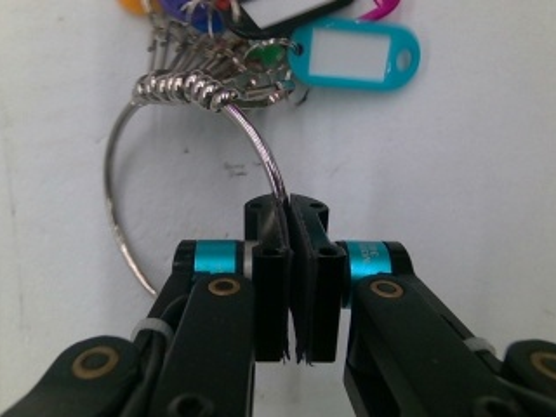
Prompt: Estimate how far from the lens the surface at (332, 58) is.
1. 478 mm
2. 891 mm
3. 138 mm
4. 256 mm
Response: 3.

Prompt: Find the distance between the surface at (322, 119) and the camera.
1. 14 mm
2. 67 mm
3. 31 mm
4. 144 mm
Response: 4.

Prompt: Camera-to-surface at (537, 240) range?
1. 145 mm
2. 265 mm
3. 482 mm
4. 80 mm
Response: 1.

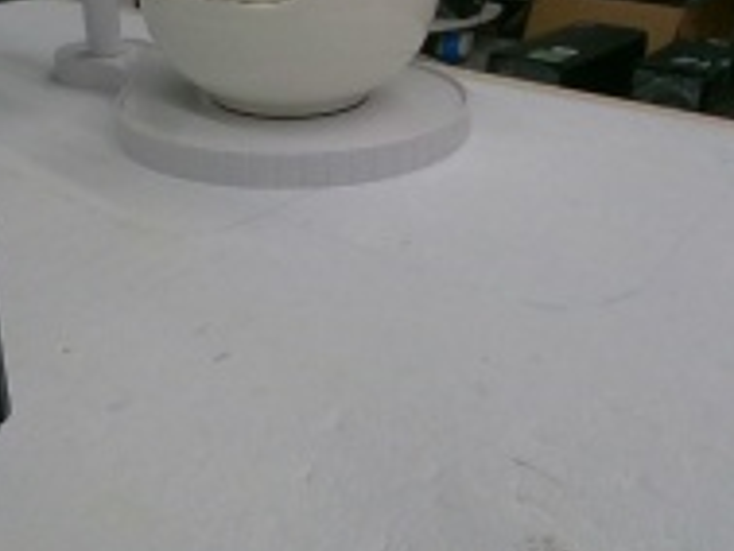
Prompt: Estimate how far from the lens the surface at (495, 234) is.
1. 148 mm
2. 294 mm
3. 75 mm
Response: 2.

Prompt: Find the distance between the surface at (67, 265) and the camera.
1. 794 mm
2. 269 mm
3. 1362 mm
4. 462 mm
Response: 2.

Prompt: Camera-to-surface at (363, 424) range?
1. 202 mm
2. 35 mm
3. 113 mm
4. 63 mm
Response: 1.

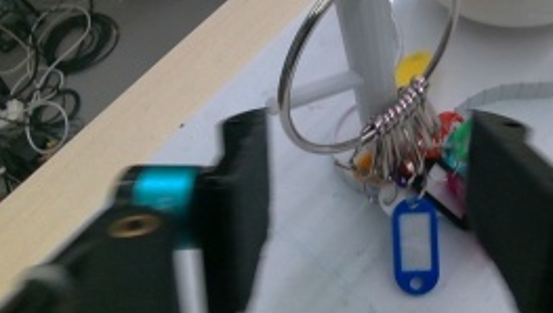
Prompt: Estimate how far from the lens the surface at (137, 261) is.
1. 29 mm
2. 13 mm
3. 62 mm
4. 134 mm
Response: 3.

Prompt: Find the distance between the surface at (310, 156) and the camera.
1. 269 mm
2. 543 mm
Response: 1.

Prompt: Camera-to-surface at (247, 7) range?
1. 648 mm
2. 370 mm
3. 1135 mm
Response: 2.

